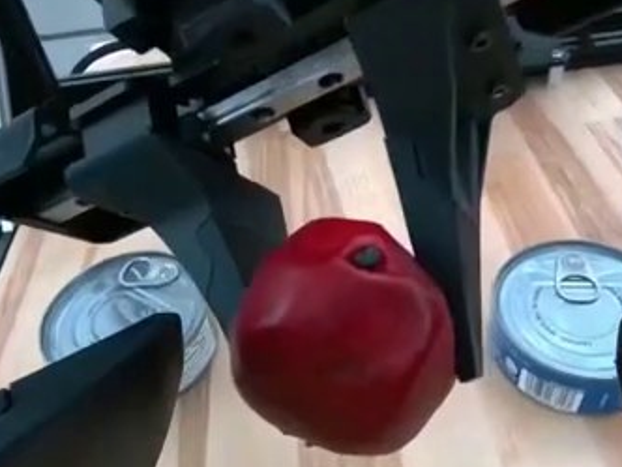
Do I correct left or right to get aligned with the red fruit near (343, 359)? Left
